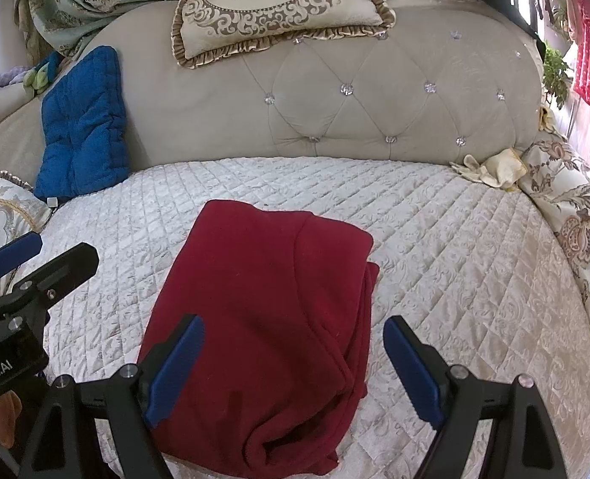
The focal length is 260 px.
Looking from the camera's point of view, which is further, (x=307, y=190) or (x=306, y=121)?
(x=306, y=121)

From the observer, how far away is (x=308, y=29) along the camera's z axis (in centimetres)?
38.5

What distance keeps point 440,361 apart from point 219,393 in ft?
0.44

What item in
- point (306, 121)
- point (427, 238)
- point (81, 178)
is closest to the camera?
point (427, 238)

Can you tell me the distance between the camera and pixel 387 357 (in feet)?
0.66

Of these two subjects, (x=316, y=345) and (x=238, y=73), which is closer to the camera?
(x=316, y=345)

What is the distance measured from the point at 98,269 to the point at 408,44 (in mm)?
681

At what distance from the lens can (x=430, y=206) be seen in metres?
0.35

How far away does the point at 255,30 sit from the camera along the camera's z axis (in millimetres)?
386

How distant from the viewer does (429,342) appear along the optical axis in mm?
205

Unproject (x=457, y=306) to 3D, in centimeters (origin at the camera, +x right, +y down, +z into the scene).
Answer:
(17.0, 6.9, 22.6)

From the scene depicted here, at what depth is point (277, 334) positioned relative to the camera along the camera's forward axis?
0.549ft

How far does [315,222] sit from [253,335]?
125 millimetres

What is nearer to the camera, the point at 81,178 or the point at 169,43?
the point at 169,43

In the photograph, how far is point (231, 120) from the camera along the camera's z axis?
52.4cm

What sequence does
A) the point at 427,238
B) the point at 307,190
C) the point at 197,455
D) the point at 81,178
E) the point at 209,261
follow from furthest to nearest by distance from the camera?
the point at 81,178 > the point at 307,190 > the point at 427,238 > the point at 209,261 > the point at 197,455

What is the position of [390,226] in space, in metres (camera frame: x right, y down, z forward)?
(0.129, -0.017, 0.332)

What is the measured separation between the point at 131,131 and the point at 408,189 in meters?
0.74

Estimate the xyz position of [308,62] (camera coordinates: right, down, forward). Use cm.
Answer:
(2.8, -34.3, 41.5)

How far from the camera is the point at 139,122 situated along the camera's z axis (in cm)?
58.5

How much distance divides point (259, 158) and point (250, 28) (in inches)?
11.48

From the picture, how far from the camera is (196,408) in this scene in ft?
0.44

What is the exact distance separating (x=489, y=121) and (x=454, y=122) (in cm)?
8.5
